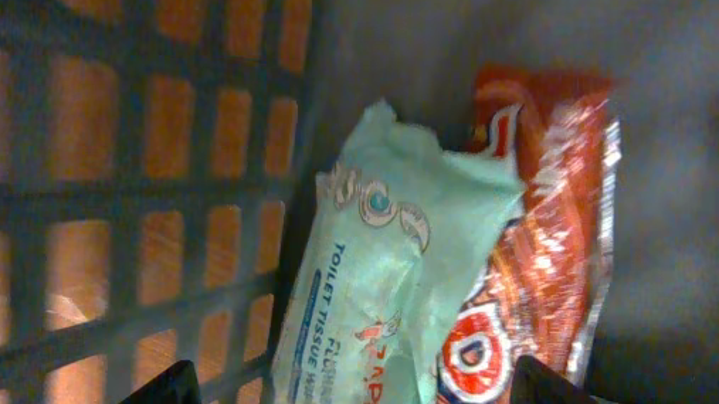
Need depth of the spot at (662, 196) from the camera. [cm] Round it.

14cm

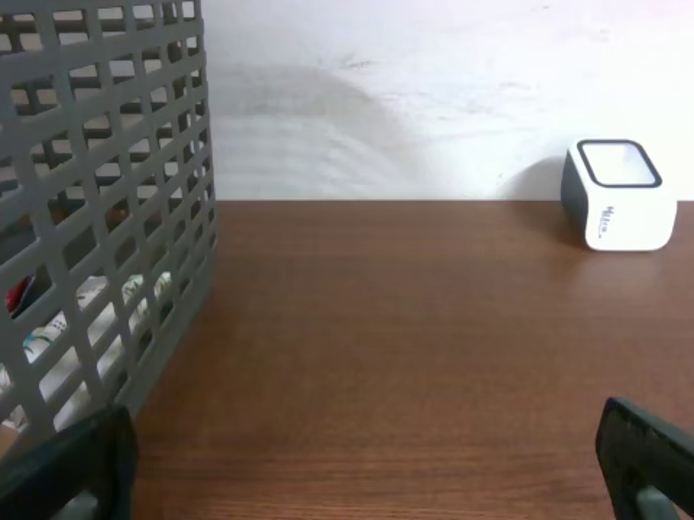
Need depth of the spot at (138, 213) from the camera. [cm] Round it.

28cm

